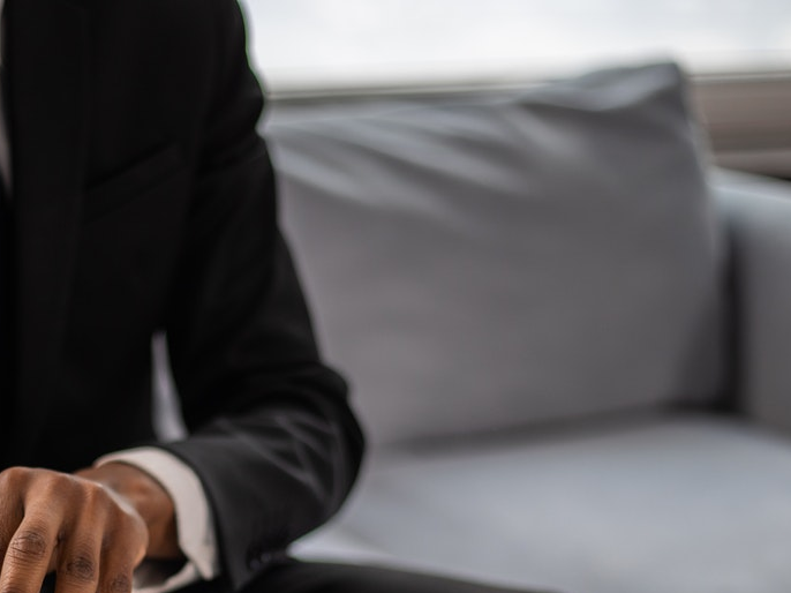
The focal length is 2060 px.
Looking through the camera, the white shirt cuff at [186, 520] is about 124cm away.
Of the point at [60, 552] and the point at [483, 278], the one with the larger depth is the point at [483, 278].
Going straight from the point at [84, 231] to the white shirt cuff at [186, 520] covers 22cm.
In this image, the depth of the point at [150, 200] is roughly 135cm.
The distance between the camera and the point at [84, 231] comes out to 133cm.
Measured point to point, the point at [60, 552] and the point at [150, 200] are 34cm apart.
